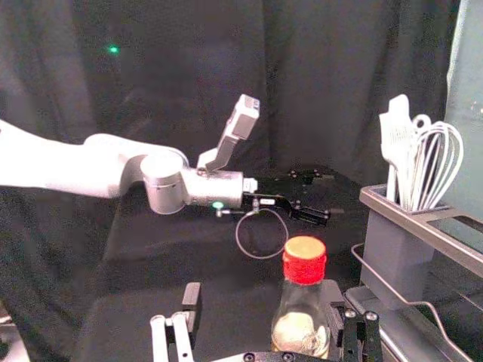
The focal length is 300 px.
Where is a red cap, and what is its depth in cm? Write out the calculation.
Position in the image: (304, 258)
Opposite edges: (300, 284), (307, 236)
Span in pixels = √((307 - 300)² + (284 - 236)²) = 49 px
Physical span ≈ 3.5 cm
Distance from the camera = focal length · physical span / span in pixels = 300 · 3.5 / 49 = 21.4 cm
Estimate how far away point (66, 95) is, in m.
0.76
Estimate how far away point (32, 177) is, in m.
0.42
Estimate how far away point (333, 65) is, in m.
0.81
